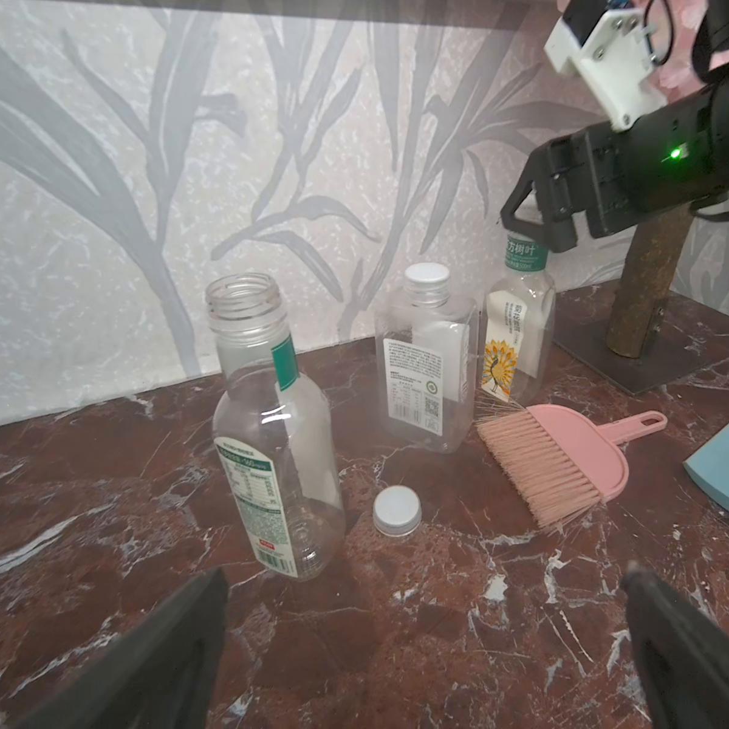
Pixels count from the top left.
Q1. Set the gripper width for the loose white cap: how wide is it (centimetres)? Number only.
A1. 4.0

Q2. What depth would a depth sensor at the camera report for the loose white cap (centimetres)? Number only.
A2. 33.6

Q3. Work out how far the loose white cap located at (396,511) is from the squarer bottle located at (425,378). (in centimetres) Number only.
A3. 10.8

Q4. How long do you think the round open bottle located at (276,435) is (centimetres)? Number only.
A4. 19.8

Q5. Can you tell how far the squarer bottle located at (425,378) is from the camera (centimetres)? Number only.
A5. 36.7

